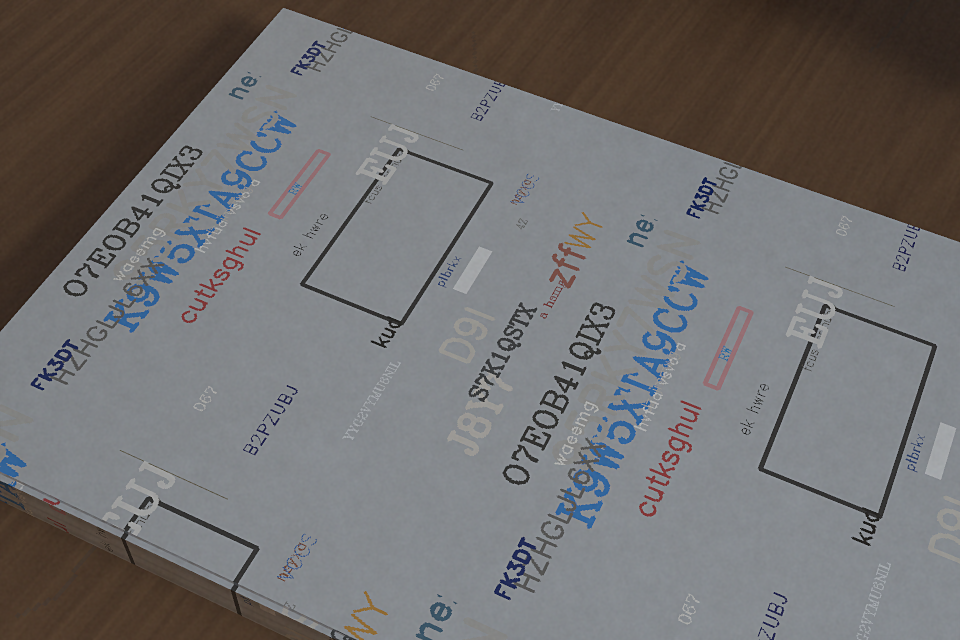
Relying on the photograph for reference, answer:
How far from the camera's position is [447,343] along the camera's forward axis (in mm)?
230

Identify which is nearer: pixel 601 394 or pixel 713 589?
pixel 713 589

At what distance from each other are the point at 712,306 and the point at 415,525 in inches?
2.73

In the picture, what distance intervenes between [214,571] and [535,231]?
88 millimetres

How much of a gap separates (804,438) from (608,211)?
59mm

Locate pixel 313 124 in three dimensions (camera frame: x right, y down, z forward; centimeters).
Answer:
(-3.3, -3.9, 26.2)

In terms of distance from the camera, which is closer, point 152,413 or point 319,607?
point 319,607

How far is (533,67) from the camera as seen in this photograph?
0.288 metres

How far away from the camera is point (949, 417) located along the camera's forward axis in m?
0.224

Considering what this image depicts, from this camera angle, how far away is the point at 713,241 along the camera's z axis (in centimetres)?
24.6

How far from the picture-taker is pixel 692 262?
0.243 m

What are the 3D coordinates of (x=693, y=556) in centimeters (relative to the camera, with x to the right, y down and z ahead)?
(3.4, 3.7, 20.7)

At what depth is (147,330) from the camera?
23.0cm

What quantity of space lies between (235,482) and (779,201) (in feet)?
0.383

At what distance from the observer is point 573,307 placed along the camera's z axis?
0.236 meters

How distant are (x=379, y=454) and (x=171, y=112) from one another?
0.102m

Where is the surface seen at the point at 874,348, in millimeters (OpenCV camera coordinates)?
(70, 5, 232)

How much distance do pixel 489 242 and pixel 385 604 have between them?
75 millimetres

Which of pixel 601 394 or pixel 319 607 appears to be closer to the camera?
pixel 319 607

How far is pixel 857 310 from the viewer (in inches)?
9.33

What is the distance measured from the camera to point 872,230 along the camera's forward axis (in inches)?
9.79
